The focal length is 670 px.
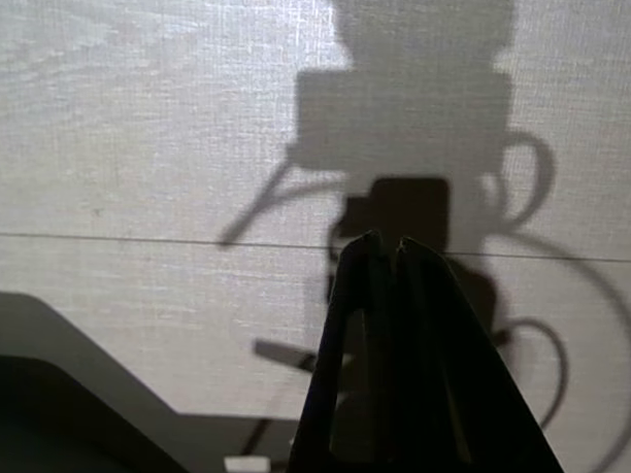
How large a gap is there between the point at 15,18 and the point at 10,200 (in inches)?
4.47

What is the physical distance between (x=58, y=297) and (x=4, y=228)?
0.188 ft

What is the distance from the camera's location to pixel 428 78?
40.0cm

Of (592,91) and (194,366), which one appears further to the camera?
(194,366)

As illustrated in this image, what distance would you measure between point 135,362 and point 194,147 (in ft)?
0.54

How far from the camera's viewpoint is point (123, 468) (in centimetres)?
47.4

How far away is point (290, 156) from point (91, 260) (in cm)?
15.3

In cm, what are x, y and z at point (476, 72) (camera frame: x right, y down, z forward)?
(9.5, -9.7, 39.7)

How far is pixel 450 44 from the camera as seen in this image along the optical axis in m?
0.39

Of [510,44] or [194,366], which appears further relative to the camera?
[194,366]

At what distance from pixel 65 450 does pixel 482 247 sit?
32.4 cm

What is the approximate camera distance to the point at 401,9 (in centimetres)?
38.9

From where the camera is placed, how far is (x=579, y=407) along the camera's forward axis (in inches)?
18.47

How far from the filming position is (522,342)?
0.45 meters

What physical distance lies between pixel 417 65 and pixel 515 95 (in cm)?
6.2

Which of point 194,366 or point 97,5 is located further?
point 194,366

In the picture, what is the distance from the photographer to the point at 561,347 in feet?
1.49

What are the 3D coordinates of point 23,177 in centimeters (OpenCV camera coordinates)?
(-18.8, -3.7, 43.5)

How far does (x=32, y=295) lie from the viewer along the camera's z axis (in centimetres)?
46.2

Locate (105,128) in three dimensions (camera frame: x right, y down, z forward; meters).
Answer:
(-0.131, -0.067, 0.421)

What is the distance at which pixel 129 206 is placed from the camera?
437mm
